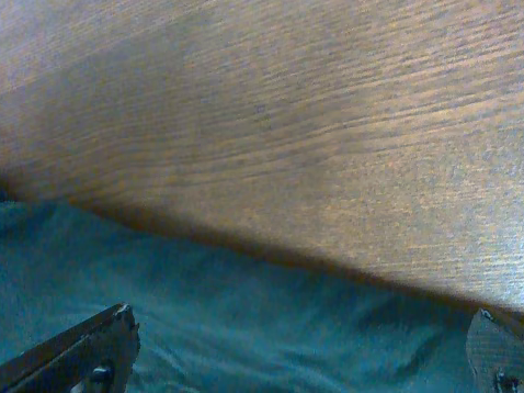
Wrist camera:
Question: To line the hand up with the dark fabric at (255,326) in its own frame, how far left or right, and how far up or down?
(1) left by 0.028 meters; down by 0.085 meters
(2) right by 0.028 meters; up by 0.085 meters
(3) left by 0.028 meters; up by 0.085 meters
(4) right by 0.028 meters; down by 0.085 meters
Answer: (1) left by 0.028 meters; down by 0.085 meters

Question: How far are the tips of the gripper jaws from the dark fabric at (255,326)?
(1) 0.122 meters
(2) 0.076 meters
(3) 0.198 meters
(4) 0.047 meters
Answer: (1) 0.122 meters

